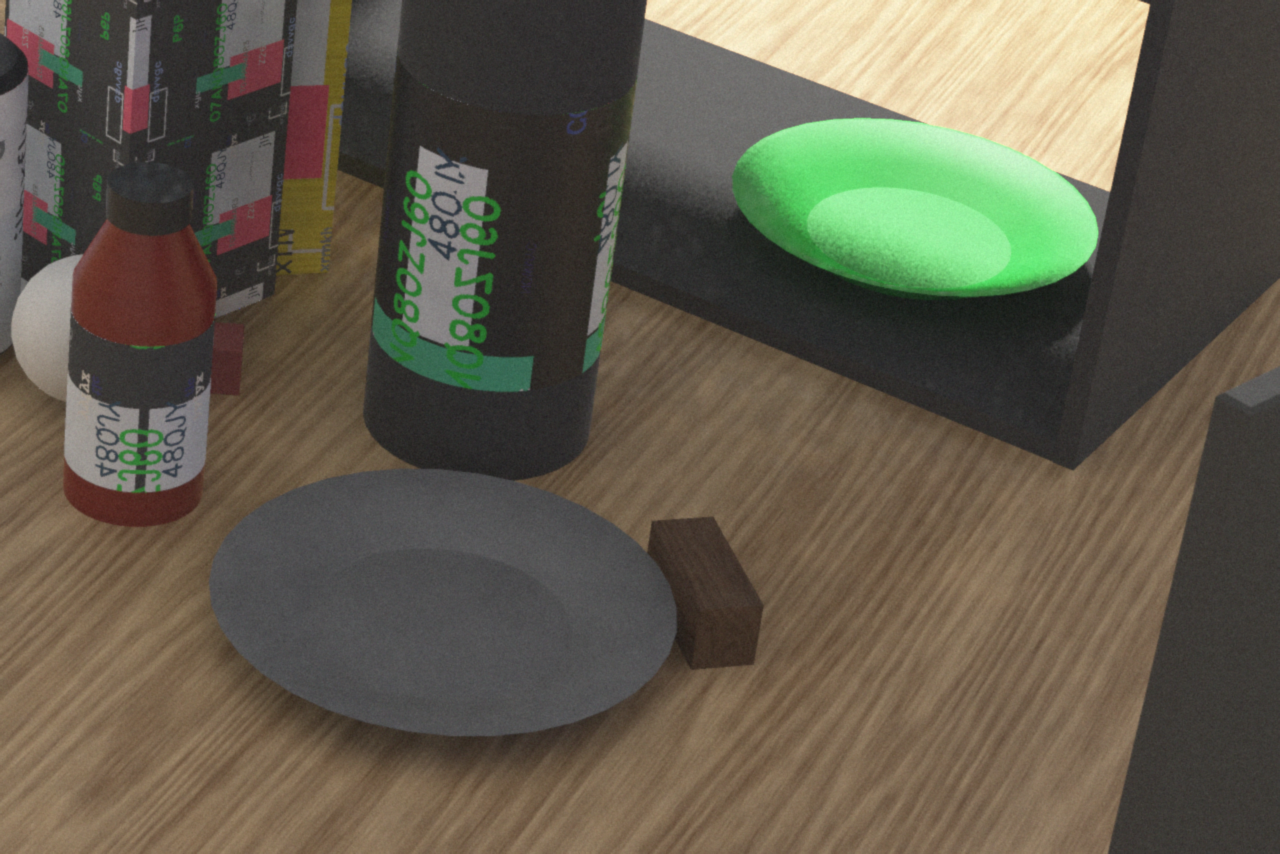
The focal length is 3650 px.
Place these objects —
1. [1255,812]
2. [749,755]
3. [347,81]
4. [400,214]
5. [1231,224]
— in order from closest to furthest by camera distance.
[1255,812], [749,755], [400,214], [1231,224], [347,81]

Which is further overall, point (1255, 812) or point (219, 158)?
point (219, 158)

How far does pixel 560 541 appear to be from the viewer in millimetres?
1324

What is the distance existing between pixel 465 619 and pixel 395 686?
50 mm

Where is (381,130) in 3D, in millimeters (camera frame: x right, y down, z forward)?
(-112, -129, 1588)

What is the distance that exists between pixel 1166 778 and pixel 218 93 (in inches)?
30.46

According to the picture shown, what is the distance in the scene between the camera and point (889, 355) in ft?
4.83

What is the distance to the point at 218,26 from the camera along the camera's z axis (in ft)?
4.52

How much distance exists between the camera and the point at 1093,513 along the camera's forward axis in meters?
1.41

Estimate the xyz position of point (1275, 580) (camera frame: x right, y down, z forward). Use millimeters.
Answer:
(119, 29, 686)

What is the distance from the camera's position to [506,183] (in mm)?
1306

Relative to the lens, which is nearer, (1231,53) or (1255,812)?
(1255,812)

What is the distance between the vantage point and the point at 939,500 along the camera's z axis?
1.40 metres

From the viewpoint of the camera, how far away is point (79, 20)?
1.36m

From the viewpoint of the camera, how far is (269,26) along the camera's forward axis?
1398 millimetres

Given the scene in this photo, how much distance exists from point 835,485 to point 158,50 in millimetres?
305

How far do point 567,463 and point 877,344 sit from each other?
0.16 meters
